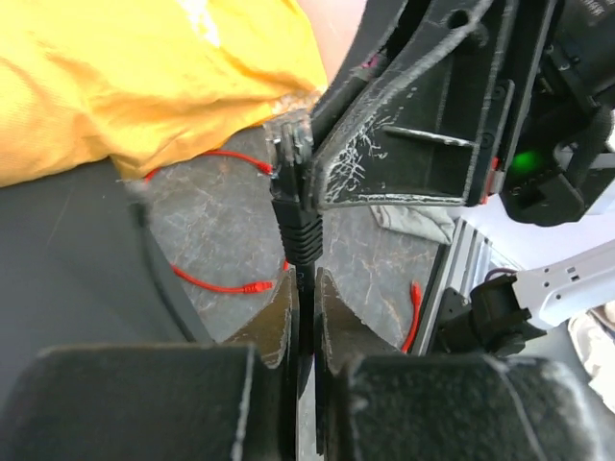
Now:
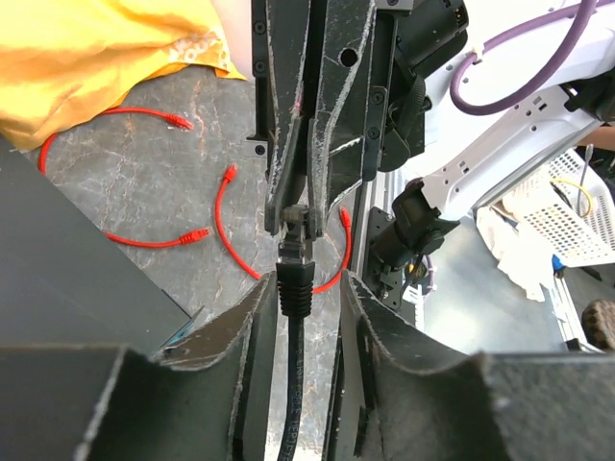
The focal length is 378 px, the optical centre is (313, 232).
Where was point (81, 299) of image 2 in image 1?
[137, 334]
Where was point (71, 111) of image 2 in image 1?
[176, 150]
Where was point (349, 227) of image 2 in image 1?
[418, 304]
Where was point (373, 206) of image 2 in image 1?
[449, 285]
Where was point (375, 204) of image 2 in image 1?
[451, 283]
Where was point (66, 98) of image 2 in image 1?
[174, 139]
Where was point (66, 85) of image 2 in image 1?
[177, 128]
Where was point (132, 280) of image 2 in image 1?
[187, 324]
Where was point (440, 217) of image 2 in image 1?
[529, 321]
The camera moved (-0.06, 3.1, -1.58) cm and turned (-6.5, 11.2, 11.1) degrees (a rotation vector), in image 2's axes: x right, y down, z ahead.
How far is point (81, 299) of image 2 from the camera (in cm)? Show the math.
Same point in image 1: (137, 334)
Lens distortion: small
Corrected for the turn = (137, 334) rotated by (6.5, -11.2, -11.1) degrees = (67, 340)
Disparity in y = 340 - 299 = 41 px
Pixels from centre = 340 - 232 = 108 px
Depth = (focal length * move down - pixels from centre * move ahead) / disparity = (378 * 3.1 - 108 * (-1.58)) / 41 = (1171.8 - (-170.64)) / 41 = 1342.44 / 41 = 32.7 cm
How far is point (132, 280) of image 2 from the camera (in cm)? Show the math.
Same point in image 1: (187, 324)
Lens distortion: small
Corrected for the turn = (187, 324) rotated by (6.5, -11.2, -11.1) degrees = (121, 317)
Disparity in y = 317 - 280 = 37 px
Pixels from centre = 317 - 232 = 85 px
Depth = (focal length * move down - pixels from centre * move ahead) / disparity = (378 * 3.1 - 85 * (-1.58)) / 37 = (1171.8 - (-134.3)) / 37 = 1306.1 / 37 = 35.3 cm
